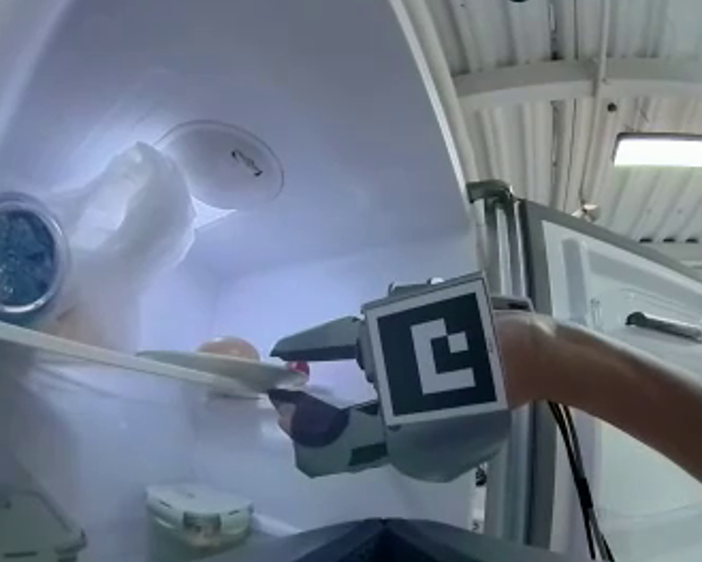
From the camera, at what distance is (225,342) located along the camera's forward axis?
0.879ft

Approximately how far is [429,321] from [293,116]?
0.22m

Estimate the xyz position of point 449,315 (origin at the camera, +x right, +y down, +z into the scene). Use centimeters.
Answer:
(3.8, 1.2, 12.1)

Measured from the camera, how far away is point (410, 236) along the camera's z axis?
1.348ft

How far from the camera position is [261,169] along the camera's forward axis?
1.039ft

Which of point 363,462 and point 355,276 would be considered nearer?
point 363,462

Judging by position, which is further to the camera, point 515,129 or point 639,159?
point 515,129

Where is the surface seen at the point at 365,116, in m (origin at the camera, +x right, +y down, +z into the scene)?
(0.010, -0.136, 0.263)

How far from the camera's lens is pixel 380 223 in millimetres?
394

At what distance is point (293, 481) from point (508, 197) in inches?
18.20

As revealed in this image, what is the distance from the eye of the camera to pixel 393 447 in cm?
12.2

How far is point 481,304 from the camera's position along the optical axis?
11.6cm

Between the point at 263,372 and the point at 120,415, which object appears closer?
the point at 263,372

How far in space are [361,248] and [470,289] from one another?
1.085ft

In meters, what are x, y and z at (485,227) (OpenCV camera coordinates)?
(0.169, -0.073, 0.398)

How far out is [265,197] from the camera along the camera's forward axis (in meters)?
0.36

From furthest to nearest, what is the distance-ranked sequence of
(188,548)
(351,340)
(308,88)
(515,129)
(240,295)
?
(515,129) > (240,295) > (188,548) > (308,88) > (351,340)

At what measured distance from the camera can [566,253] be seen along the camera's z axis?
34.3cm

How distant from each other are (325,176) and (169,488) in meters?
0.45

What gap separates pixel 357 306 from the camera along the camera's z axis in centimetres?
42.5

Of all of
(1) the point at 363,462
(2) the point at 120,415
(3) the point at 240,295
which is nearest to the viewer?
(1) the point at 363,462

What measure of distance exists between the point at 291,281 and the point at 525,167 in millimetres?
2268

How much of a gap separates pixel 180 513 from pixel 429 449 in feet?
1.13
